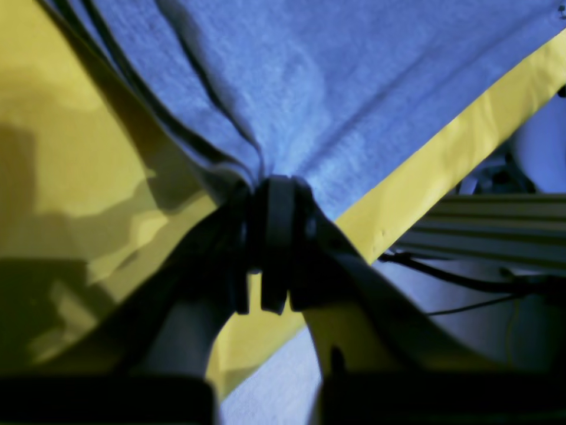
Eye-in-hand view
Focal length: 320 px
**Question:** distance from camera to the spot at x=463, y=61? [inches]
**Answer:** 9.5 inches or so.

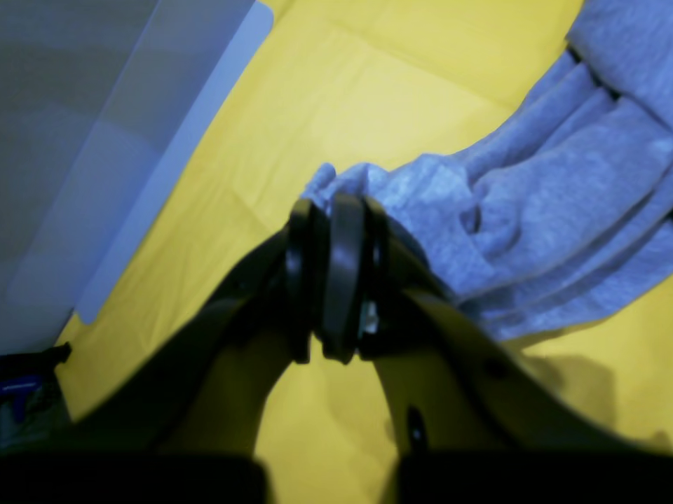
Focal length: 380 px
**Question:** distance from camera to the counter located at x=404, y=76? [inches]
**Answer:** 14.0 inches or so.

